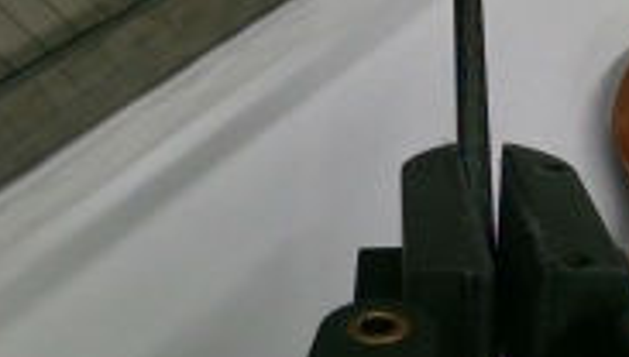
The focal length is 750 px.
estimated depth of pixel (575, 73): 8.6 inches.
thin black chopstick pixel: (469, 8)
